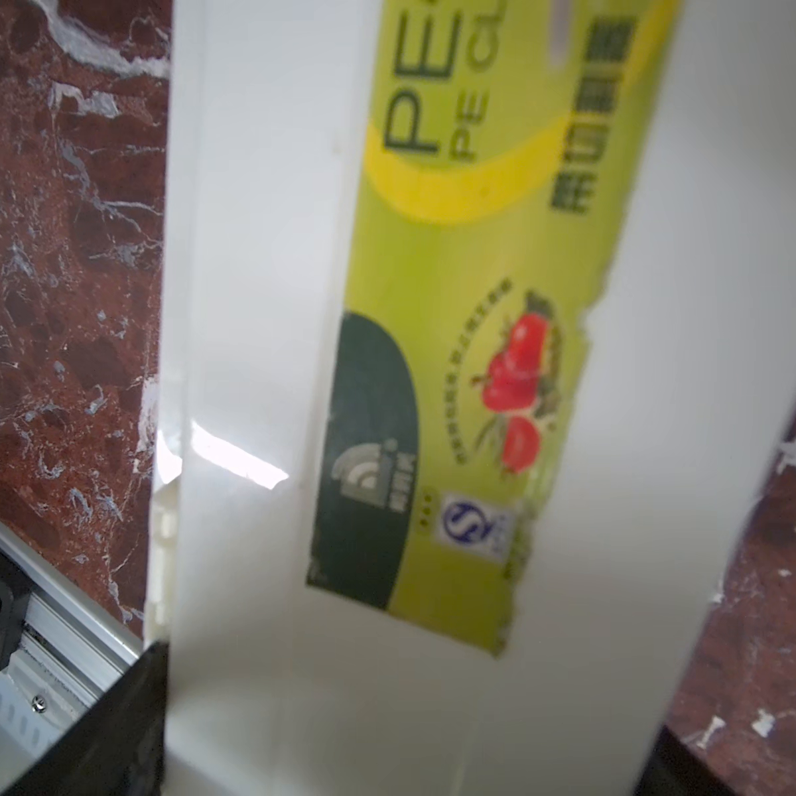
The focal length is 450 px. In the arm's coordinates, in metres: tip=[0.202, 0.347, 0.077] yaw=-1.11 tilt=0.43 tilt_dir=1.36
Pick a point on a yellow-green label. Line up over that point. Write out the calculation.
Yellow-green label: at (512, 89)
Where the gripper would land: (385, 659)
Error right in the picture ≈ 0.021 m
Error up in the picture ≈ 0.089 m
Picture right, in the arm's axes = (cos(yaw), sin(yaw)) = (cos(-1.11), sin(-1.11)) = (0.445, -0.896)
Picture up, in the arm's axes = (-sin(yaw), cos(yaw)) = (0.896, 0.445)
Move = error right * picture right + error up * picture up = 0.021 * (0.445, -0.896) + 0.089 * (0.896, 0.445) = (0.089, 0.021) m
New position = tip + move = (0.202, 0.347) + (0.089, 0.021) = (0.291, 0.368) m
Length of the move = sqrt(0.089^2 + 0.021^2) = 0.091 m
Lined up before moving (within 0.02 m)? 0.091 >= 0.02, so no
